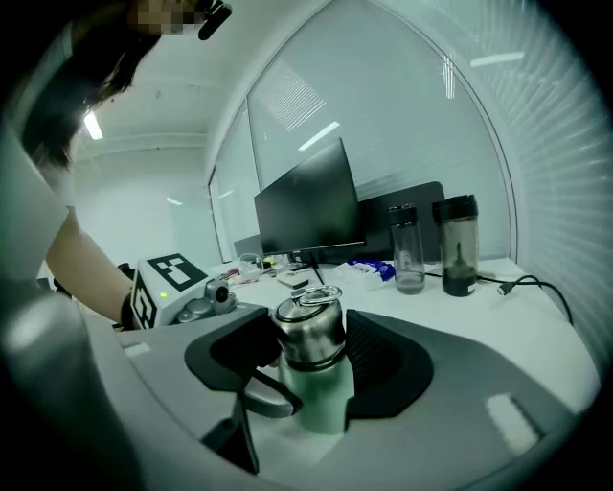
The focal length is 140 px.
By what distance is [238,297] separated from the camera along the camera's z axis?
511 mm

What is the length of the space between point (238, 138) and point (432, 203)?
1738 millimetres

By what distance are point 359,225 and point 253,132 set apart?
1249 millimetres

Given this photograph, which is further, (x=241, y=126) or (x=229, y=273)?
(x=241, y=126)

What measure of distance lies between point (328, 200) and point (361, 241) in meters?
0.180

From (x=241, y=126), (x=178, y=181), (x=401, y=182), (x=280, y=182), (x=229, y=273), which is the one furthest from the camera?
(x=178, y=181)

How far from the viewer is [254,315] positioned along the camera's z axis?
0.248ft

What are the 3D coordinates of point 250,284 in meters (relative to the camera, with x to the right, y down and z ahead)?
(-0.271, 0.216, 0.655)

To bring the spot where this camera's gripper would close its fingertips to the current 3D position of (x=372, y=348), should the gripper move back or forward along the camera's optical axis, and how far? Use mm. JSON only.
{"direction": "back", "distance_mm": 48}

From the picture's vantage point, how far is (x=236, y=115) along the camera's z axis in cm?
125.8

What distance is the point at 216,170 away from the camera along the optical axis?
6.568 ft

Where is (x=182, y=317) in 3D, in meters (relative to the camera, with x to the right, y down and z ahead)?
(-0.110, 0.069, 0.095)

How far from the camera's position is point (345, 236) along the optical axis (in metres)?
0.468

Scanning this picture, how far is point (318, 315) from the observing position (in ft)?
0.255

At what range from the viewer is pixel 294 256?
82.3cm

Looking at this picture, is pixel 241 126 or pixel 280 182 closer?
pixel 280 182

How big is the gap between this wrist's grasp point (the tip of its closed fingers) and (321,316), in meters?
0.034

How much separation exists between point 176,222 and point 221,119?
6.790 feet

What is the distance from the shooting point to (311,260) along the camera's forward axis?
0.683 m

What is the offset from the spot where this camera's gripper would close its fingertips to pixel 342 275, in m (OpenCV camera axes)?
(0.123, 0.064, 0.345)

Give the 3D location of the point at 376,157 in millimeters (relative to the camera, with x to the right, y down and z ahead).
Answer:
(269, -313, 478)

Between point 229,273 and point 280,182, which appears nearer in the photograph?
point 280,182

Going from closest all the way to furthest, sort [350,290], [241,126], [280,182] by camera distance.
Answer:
[350,290] < [280,182] < [241,126]

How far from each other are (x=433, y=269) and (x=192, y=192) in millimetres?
3694

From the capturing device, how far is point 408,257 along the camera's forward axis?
0.273m

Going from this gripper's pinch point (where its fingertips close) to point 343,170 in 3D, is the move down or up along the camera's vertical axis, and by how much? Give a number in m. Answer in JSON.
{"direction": "up", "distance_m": 0.275}

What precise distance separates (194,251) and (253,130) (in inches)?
101.97
